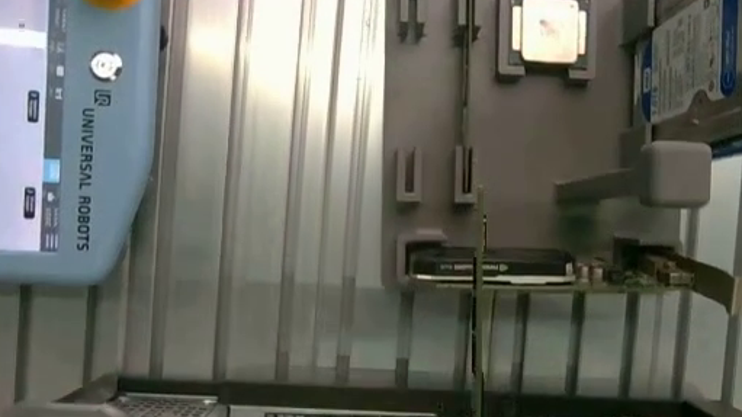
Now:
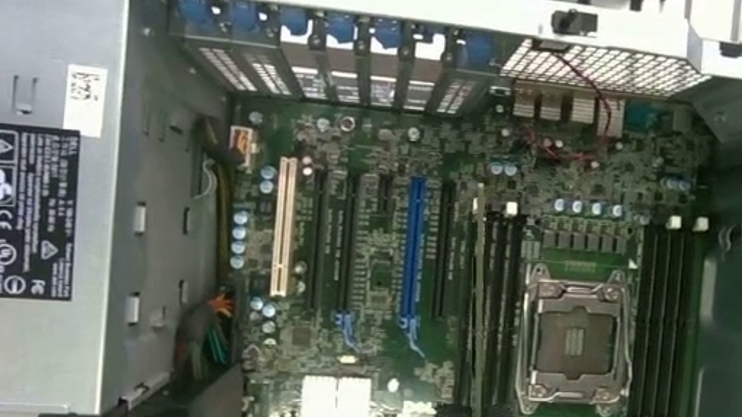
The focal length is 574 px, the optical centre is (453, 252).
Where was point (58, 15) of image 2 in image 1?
out of view
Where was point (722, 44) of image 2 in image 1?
out of view
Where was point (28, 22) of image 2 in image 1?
out of view
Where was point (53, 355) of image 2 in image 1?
out of view
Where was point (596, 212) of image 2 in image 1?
out of view
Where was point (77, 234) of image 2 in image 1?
out of view
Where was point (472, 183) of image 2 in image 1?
out of view
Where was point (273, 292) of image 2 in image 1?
out of view
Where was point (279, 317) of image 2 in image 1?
out of view
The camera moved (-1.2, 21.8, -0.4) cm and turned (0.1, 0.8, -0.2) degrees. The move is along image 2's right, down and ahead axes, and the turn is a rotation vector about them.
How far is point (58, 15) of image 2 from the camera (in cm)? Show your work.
Match in image 1: out of view, so can't triangulate
Depth ≈ 20.9 cm
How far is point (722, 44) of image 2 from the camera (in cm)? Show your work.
Match in image 1: out of view, so can't triangulate
Depth ≈ 26.0 cm
